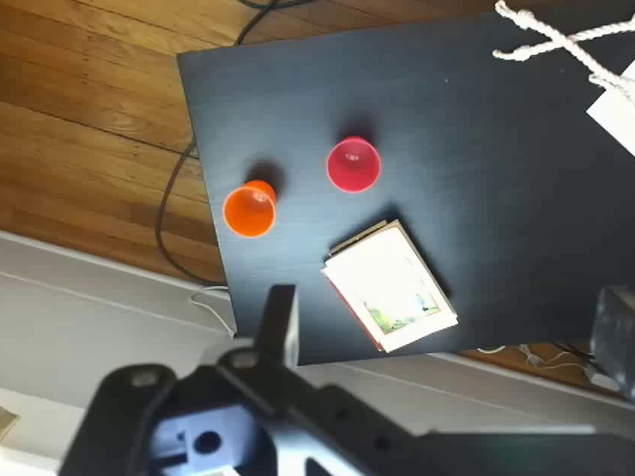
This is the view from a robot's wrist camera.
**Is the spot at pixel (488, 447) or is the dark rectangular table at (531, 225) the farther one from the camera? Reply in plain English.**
The dark rectangular table at (531, 225) is the more distant one.

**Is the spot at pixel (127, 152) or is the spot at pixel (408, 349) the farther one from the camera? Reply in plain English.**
The spot at pixel (127, 152) is the more distant one.

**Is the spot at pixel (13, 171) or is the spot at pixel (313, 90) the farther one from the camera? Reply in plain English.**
The spot at pixel (13, 171) is the more distant one.

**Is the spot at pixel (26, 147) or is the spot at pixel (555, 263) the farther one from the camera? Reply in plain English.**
The spot at pixel (26, 147) is the more distant one.

